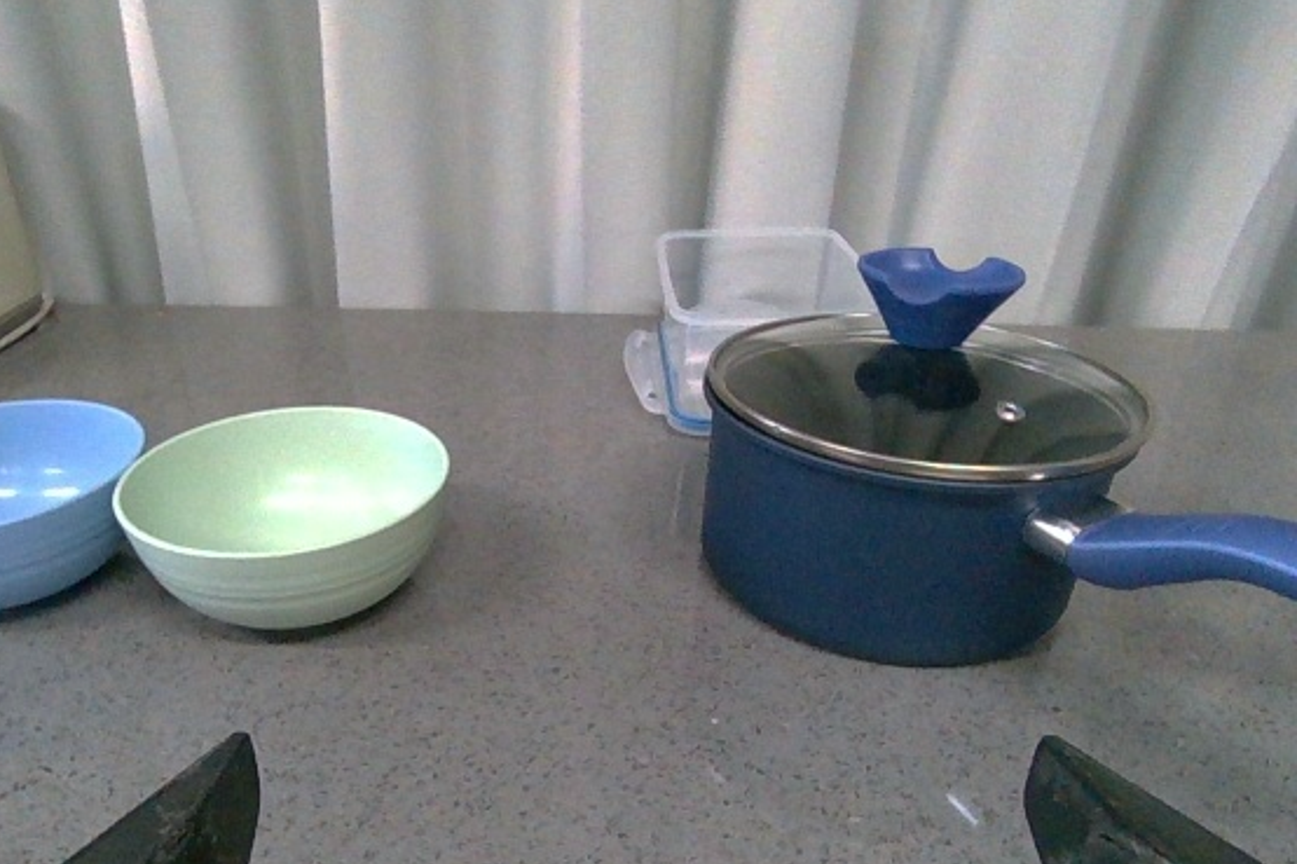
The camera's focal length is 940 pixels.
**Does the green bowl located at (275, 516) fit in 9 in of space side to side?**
Yes.

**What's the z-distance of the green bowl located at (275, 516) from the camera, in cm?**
Depth: 43.8 cm.

